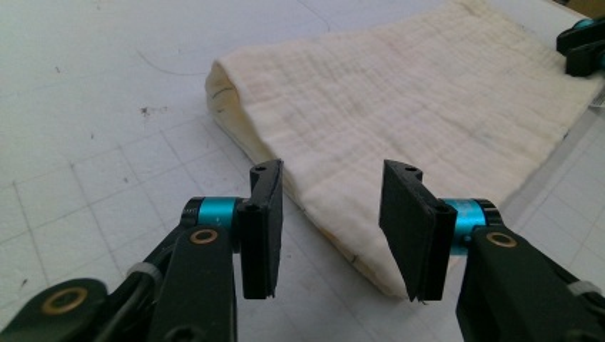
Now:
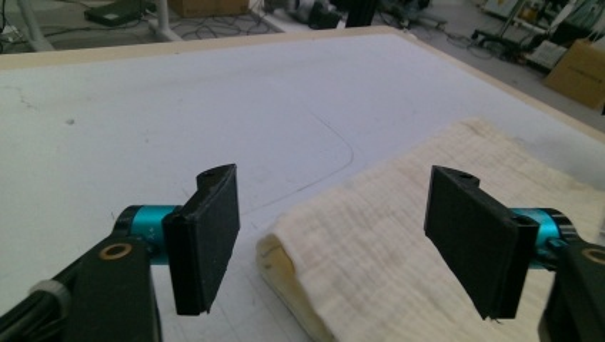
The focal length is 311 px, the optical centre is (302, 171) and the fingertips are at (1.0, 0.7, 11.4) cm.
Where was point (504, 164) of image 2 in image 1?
[497, 41]
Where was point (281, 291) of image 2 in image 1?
[233, 132]
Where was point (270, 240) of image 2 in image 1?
[219, 78]
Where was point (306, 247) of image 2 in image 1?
[254, 79]
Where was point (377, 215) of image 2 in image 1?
[343, 69]
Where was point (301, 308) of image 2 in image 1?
[250, 141]
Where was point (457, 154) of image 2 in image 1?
[445, 29]
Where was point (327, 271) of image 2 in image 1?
[278, 106]
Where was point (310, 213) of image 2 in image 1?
[263, 53]
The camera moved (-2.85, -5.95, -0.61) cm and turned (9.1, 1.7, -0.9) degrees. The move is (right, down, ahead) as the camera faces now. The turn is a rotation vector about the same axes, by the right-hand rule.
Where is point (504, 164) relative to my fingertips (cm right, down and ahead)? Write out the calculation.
In image 1: (497, 41)
Lens distortion: small
Without the rotation = (497, 41) rotated by (-9.1, -1.7, 0.9) degrees = (477, 100)
Parallax in y = 100 - 164 = -64 px
Pixels from centre = 100 - 171 = -71 px
Depth = (focal length · move down - pixels from centre · move ahead) / parallax = (311 · (-5.95) - (-71) · (-0.61)) / (-64) = (-1850.45 - 43.31) / (-64) = -1893.76 / (-64) = 29.6 cm
Right of the camera ≈ 19.4 cm
Down from the camera ≈ -0.6 cm
From the fingertips = (right, down, depth) - fingertips = (19.4, -0.6, 29.6) - (1.0, 0.7, 11.4) = (18.4, -1.3, 18.2) cm
If I closed now, would that point be between the fingertips? no
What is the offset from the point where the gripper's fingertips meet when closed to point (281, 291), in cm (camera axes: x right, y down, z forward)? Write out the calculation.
In image 1: (233, 132)
Lens distortion: small
Without the rotation = (233, 132) rotated by (-9.1, -1.7, 0.9) degrees = (224, 180)
Parallax in y = 180 - 291 = -111 px
Pixels from centre = 180 - 171 = 9 px
Depth = (focal length · move down - pixels from centre · move ahead) / parallax = (311 · (-5.95) - 9 · (-0.61)) / (-111) = (-1850.45 - (-5.49)) / (-111) = -1844.96 / (-111) = 16.6 cm
Right of the camera = (x - centre x) · depth / focal length = (281 - 302) · 16.6 / 311 = -1.1 cm
Down from the camera = (y - centre y) · depth / focal length = (291 - 171) · 16.6 / 311 = 6.4 cm
From the fingertips = (right, down, depth) - fingertips = (-1.1, 6.4, 16.6) - (1.0, 0.7, 11.4) = (-2.1, 5.7, 5.2) cm
If I closed now, would that point be between the fingertips? no
